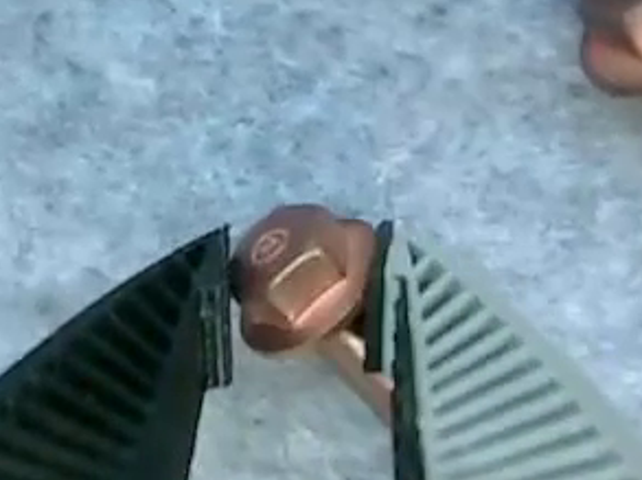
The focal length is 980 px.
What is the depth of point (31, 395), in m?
0.094
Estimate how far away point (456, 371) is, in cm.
9.7
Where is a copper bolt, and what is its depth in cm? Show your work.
Location: (305, 277)
Endpoints: (241, 324), (359, 311)
Size in pixels = √((359 − 241)² + (324 − 311)²) = 119 px
Real size ≈ 1.4 cm
Distance = focal length × real size ÷ size in pixels = 980 × 1.4 ÷ 119 = 11.5 cm
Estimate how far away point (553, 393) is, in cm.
9.4
